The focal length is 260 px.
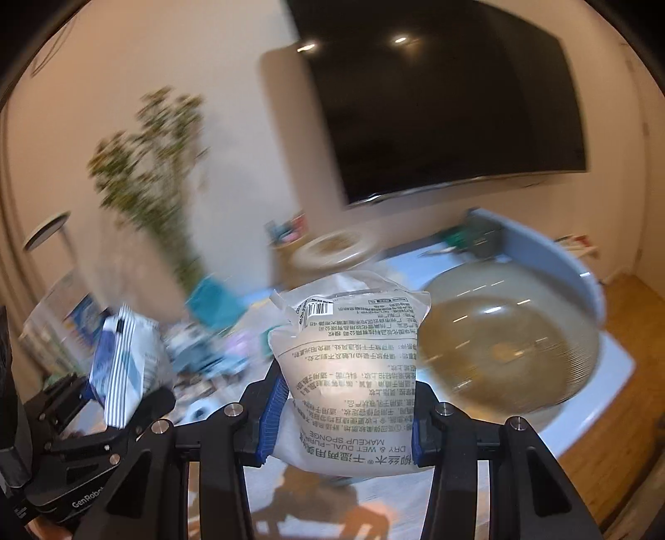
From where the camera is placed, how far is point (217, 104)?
393 mm

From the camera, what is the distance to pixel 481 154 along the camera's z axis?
1.480 feet

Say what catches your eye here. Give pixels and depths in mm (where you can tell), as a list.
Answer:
- tall lidded jar (333, 245): 211 mm
- clear domed bowl (507, 341)
- clear makeup sponge bag (353, 374)
- wipes pack (125, 366)

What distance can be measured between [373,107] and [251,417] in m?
0.51

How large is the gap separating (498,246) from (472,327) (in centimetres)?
24.3

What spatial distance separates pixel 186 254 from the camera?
489 mm

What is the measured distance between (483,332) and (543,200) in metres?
0.73

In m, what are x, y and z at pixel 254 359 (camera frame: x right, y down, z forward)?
(-0.137, 0.112, 0.412)

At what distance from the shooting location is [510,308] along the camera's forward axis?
33.6 centimetres

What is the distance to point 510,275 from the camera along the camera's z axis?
0.35 meters

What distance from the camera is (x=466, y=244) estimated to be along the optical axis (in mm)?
482

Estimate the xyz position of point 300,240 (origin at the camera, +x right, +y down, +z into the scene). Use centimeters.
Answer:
(-7.1, -10.8, 51.0)

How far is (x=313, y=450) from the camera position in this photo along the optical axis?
0.264ft

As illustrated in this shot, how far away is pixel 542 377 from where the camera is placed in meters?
0.23

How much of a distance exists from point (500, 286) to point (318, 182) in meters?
0.42

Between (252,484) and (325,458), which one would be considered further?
(252,484)

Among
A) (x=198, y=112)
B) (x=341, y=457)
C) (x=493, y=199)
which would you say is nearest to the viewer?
(x=341, y=457)

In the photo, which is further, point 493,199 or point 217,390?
point 493,199
